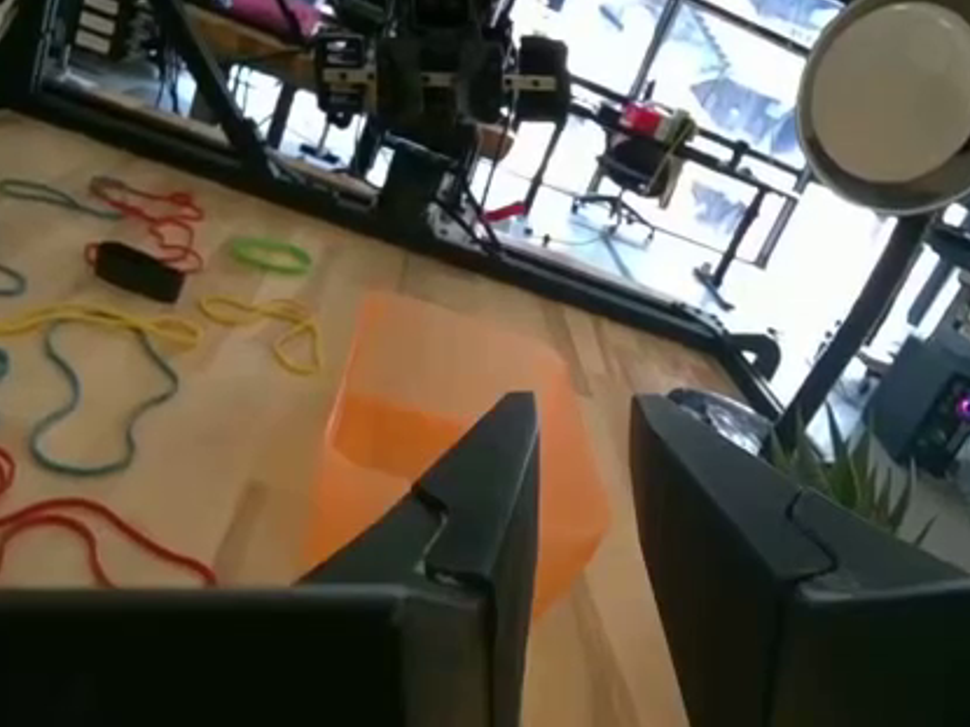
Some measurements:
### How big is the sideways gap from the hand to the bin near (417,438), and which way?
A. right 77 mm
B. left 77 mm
B

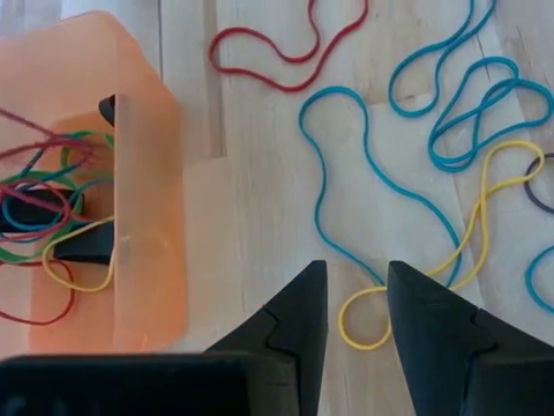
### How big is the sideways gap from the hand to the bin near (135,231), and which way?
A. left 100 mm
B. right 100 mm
A

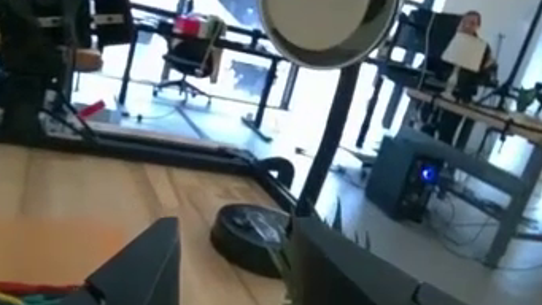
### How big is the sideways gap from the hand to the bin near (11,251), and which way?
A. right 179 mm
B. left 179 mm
B

